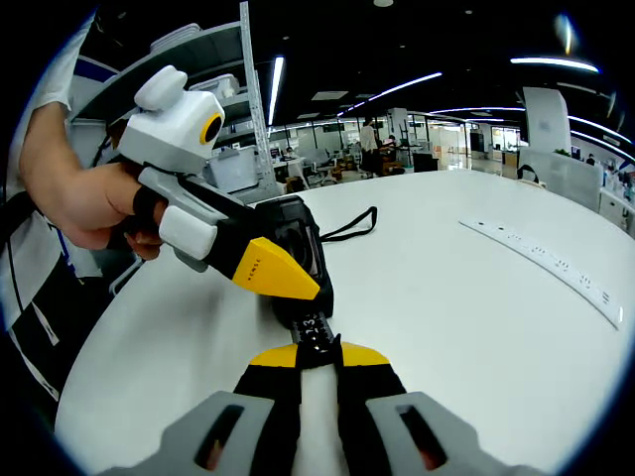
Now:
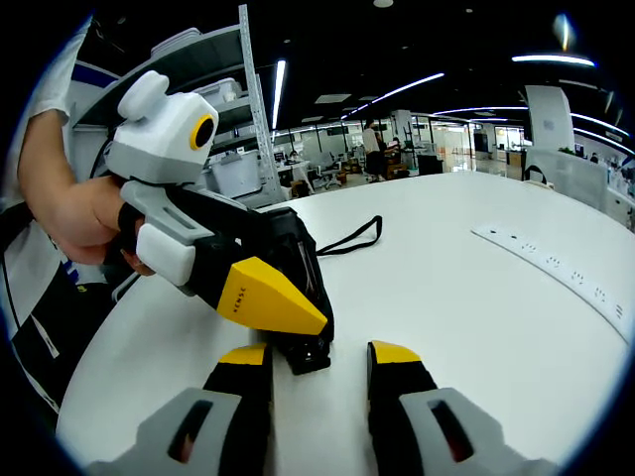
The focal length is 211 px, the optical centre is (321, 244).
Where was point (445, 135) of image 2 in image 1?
[441, 134]
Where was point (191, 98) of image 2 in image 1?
[209, 92]
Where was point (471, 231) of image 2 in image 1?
[459, 222]
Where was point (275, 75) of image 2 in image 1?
[272, 72]
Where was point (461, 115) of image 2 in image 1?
[458, 115]
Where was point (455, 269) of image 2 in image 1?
[445, 255]
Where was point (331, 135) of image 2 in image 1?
[327, 132]
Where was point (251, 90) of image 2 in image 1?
[250, 86]
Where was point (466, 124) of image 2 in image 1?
[463, 123]
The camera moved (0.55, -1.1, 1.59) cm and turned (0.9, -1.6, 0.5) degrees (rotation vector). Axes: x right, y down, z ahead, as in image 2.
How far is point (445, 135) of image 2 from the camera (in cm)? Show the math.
In image 1: (441, 134)
Lens distortion: too large to triangulate
Depth by eye ~ 461.2 cm
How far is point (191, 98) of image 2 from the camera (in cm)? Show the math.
In image 1: (209, 92)
Lens distortion: too large to triangulate
Depth by eye ~ 8.8 cm
